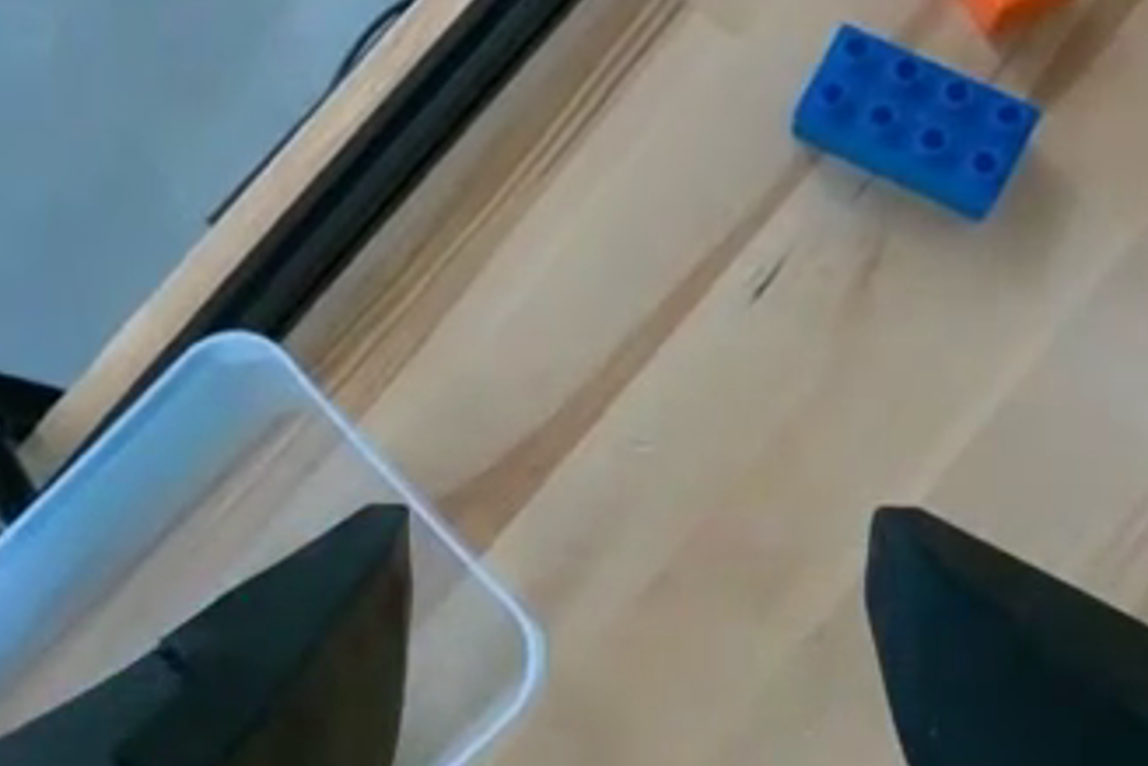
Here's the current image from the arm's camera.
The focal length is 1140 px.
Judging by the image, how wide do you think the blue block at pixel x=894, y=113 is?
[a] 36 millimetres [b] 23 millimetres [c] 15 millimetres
a
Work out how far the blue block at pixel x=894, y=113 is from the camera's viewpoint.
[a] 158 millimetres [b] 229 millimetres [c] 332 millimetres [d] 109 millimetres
c
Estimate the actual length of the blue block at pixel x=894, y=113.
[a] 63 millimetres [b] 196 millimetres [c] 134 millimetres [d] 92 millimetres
a
